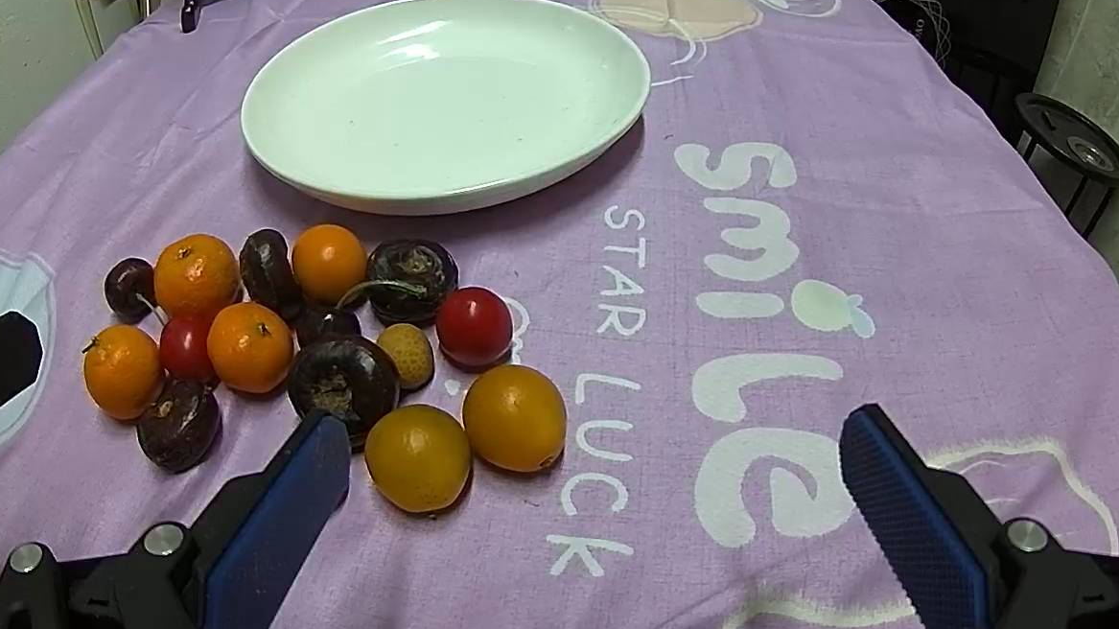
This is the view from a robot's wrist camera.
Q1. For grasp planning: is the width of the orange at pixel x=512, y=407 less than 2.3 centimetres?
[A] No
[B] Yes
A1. [A] No

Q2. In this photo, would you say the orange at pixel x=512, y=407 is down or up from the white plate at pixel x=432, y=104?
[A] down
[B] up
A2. [A] down

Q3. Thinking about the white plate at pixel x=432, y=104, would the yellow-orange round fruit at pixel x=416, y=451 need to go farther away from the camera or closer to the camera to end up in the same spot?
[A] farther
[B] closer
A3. [A] farther

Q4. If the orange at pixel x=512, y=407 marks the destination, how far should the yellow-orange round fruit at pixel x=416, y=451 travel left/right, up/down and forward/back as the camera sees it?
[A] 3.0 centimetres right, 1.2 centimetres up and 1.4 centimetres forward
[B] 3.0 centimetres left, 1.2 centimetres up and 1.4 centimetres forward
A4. [A] 3.0 centimetres right, 1.2 centimetres up and 1.4 centimetres forward

